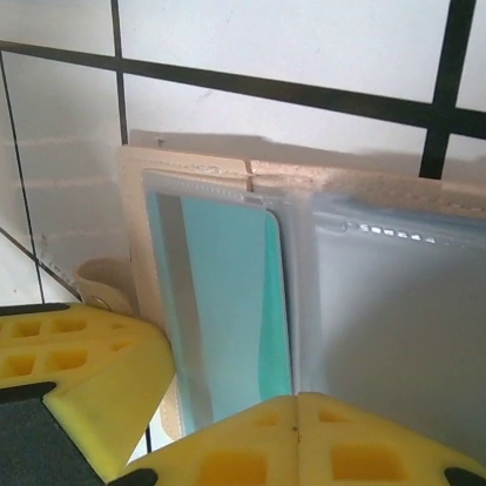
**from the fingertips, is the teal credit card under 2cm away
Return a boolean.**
false

